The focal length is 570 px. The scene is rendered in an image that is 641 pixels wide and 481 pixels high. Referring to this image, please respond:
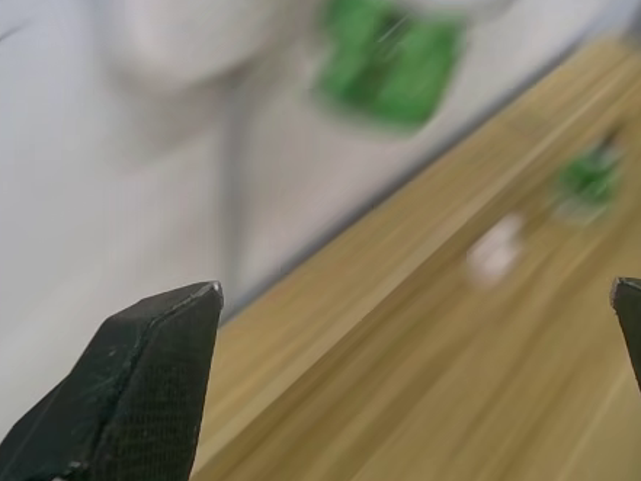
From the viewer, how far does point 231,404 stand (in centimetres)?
29.9

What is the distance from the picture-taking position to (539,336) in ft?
1.076

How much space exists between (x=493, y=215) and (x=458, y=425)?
0.153m

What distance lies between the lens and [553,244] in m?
0.372

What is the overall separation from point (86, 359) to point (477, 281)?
306 mm

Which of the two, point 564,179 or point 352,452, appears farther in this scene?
point 564,179

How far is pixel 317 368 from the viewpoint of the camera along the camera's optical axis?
0.312 meters

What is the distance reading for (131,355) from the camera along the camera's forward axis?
0.071 m

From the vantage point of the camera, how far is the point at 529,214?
389mm

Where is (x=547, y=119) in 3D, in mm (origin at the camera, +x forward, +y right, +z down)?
(463, 189, -100)

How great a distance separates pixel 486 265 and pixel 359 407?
5.01 inches

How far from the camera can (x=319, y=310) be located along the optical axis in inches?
13.23

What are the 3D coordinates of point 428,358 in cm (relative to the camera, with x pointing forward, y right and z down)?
(31.8, 6.1, 6.6)

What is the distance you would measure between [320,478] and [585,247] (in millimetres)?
231

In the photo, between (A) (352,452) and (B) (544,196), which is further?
(B) (544,196)

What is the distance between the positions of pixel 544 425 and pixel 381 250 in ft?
0.460

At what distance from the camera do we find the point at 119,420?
66 millimetres

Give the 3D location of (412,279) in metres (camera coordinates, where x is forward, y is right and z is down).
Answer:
(0.351, 0.057, 0.024)

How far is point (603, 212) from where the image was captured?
0.394 meters

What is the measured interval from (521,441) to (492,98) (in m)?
0.271

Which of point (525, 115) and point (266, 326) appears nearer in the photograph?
point (266, 326)
